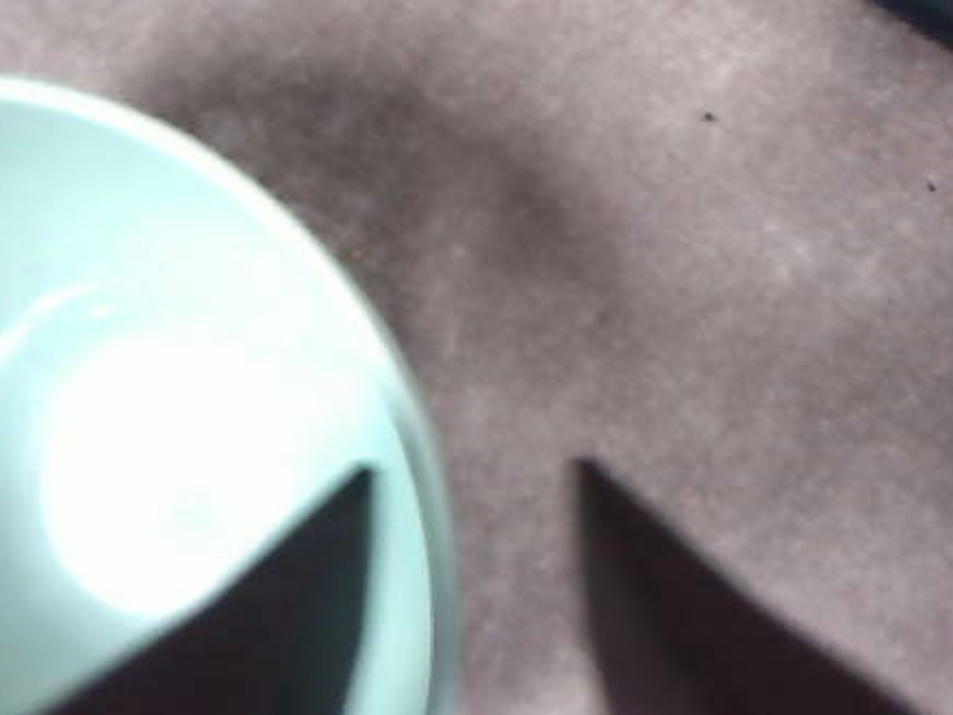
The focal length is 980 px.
Estimate the distance from the fingertips to the bowl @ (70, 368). Use centimetres. Tell me briefly.
Answer: Close to 8.0 centimetres.
